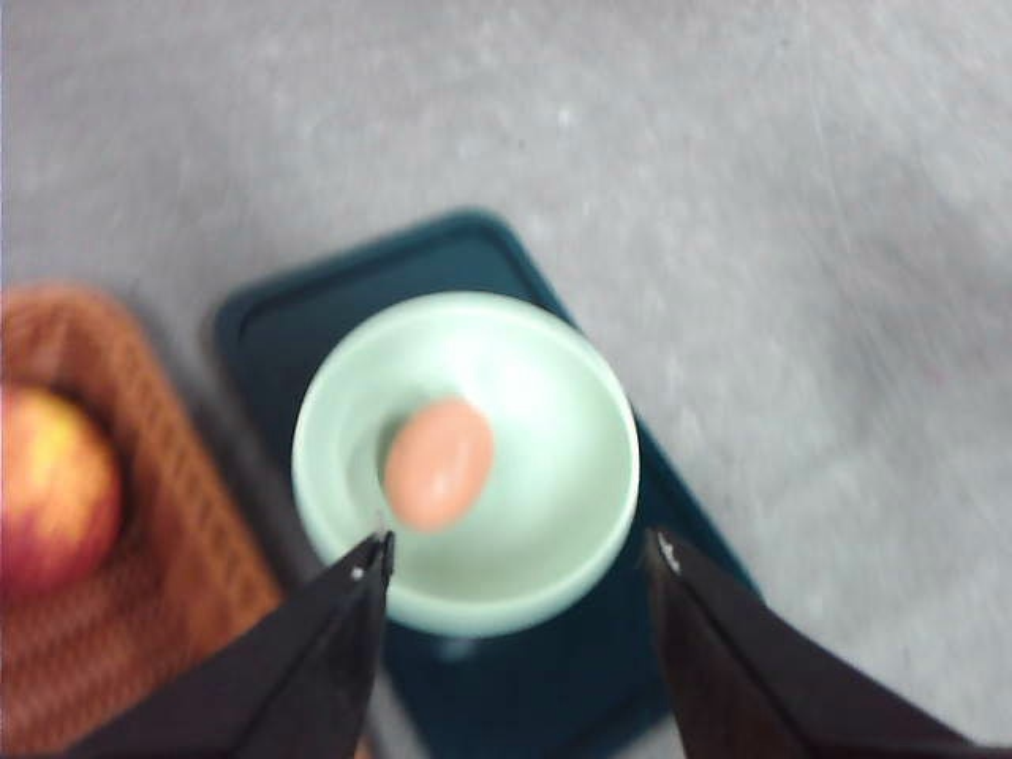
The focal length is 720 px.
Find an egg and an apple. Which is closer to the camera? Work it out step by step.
Egg: at (437, 467), depth ~ 32.5 cm
Apple: at (60, 506), depth ~ 24.2 cm
Depths: 24.2 < 32.5
Answer: apple
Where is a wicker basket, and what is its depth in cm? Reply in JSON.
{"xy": [184, 584], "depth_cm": 27.4}
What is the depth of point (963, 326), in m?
0.439
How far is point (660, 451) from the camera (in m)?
0.362
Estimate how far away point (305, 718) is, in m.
0.086
